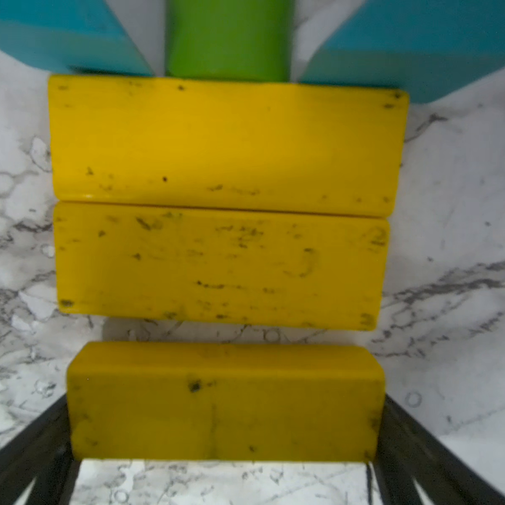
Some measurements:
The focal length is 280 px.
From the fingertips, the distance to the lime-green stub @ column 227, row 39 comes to 10.0 centimeters.
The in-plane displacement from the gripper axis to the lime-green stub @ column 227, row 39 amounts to 0.1 centimeters to the left and 9.9 centimeters up.
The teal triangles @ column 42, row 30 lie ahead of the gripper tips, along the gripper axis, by 0.6 centimeters.
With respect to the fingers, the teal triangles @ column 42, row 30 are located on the left.
